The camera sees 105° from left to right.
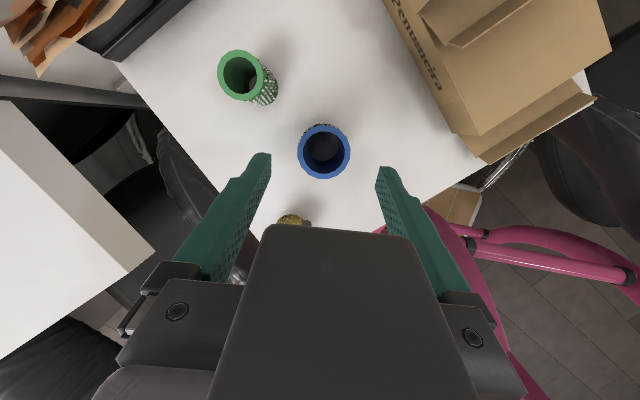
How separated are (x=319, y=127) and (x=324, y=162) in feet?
0.20

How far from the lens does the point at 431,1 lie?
163 millimetres

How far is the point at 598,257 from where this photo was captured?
0.47 metres

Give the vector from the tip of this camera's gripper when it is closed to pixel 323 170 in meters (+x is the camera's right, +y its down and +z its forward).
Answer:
(0.000, -0.003, 0.024)

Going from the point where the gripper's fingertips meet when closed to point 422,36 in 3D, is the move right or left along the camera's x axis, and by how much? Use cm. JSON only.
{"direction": "right", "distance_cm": 7.1}

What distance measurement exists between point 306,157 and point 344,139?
3.9cm

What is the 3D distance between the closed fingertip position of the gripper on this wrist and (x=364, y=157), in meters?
0.08

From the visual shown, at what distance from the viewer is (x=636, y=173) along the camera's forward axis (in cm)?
39.4

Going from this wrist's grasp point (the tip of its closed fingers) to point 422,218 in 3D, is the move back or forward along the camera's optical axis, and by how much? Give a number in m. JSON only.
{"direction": "back", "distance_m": 0.053}

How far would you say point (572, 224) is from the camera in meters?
1.17

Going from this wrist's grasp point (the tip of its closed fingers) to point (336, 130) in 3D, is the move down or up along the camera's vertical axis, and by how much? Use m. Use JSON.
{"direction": "up", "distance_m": 0.028}

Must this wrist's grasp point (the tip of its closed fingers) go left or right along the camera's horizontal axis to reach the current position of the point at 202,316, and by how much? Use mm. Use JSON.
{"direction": "left", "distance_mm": 29}

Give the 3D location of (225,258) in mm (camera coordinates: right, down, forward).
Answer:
(-35, 21, 91)

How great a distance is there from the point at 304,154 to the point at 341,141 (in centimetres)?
3.0

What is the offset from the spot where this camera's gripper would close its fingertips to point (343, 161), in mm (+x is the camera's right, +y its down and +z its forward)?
(14, -8, 9)

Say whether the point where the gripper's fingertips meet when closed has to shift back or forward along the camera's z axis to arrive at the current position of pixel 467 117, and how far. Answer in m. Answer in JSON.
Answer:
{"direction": "forward", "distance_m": 0.024}

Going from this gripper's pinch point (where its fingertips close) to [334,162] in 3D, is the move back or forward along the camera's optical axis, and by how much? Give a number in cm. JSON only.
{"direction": "forward", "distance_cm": 3.9}

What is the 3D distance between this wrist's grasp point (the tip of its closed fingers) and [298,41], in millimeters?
122

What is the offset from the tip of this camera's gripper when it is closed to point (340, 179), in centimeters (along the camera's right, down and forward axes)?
(1.7, -0.1, 7.7)

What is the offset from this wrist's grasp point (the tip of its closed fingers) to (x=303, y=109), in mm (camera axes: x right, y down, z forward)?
(-18, -62, 57)
